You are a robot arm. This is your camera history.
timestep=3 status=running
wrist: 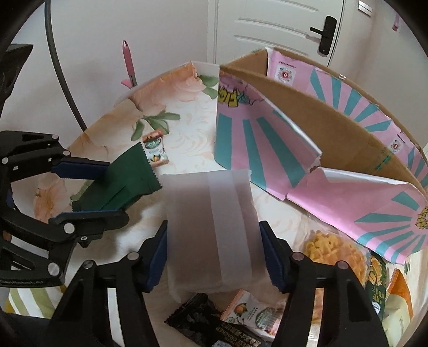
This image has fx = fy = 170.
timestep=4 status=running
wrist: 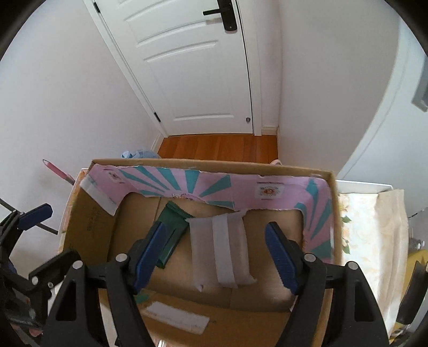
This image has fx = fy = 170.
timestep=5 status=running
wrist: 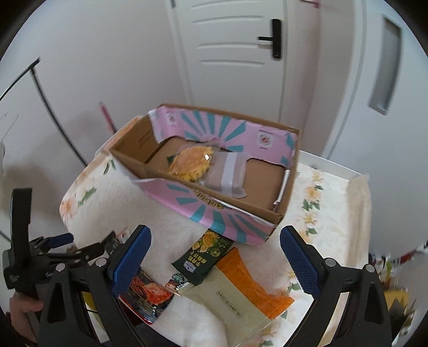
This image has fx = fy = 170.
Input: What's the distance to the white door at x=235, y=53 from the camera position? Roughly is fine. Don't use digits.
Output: thirty-two inches
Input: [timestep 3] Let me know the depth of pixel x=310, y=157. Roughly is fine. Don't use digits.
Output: four inches
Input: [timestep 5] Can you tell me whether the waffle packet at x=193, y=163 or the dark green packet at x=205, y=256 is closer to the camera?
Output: the dark green packet
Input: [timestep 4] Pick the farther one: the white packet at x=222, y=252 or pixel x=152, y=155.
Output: pixel x=152, y=155
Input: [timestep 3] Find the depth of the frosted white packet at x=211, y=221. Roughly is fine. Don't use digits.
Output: four inches
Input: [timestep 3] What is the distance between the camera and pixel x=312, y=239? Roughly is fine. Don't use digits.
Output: five inches
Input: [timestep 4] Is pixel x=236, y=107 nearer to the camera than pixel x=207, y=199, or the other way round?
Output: pixel x=207, y=199
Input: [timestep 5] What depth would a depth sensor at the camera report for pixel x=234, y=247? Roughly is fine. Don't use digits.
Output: nine inches
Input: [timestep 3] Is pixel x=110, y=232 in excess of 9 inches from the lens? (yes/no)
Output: no
